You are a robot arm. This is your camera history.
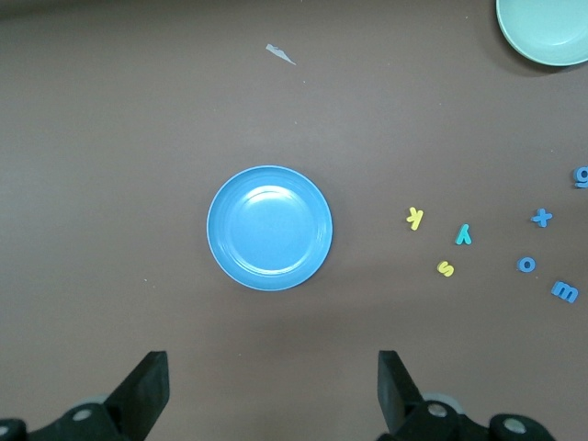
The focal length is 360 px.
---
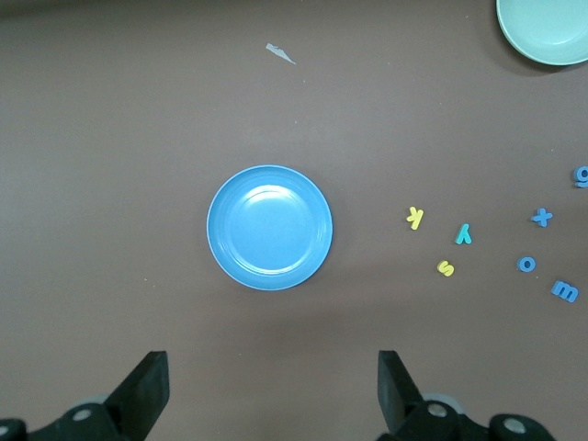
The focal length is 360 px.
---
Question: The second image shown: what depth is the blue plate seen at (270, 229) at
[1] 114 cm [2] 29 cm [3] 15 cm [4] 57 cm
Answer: 4

